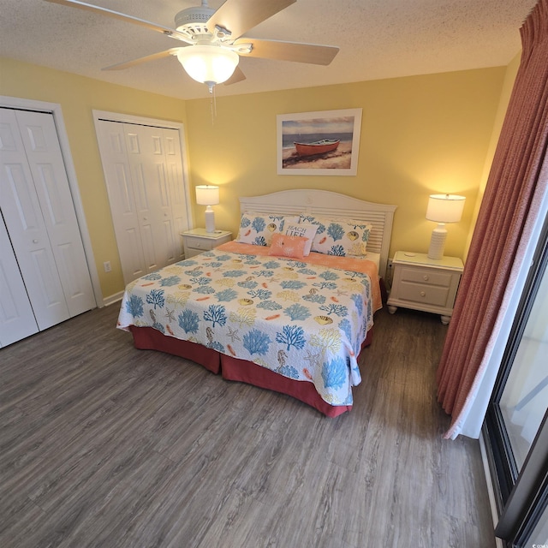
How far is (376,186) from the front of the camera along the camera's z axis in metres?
3.24

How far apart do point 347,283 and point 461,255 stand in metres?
1.55

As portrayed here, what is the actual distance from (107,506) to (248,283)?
159 centimetres

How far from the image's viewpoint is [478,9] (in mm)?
1619

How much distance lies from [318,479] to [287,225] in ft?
7.90

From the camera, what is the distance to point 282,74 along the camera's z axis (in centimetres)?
274

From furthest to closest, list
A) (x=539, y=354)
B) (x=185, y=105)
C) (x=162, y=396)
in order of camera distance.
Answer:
1. (x=185, y=105)
2. (x=162, y=396)
3. (x=539, y=354)

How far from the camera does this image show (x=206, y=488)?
4.91 ft

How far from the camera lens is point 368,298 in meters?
2.49

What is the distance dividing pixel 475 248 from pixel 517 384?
2.79ft

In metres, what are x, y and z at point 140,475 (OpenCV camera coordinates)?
(-0.71, 1.07, 1.55)

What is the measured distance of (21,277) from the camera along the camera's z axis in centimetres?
263

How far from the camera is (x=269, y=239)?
3.44 meters

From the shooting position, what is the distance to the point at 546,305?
154 cm

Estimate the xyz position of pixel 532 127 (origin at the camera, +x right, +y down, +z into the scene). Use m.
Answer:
(1.12, -0.64, 1.27)

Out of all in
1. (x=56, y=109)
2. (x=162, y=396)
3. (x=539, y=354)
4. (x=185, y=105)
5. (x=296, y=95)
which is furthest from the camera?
(x=185, y=105)

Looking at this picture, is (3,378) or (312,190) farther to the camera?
(312,190)

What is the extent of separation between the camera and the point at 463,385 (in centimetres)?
164

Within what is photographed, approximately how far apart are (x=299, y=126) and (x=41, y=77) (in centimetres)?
246

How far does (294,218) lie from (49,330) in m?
2.79

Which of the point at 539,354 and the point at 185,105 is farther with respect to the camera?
the point at 185,105

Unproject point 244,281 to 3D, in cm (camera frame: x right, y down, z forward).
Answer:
(-25, 6, 251)

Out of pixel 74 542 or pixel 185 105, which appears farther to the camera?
pixel 185 105
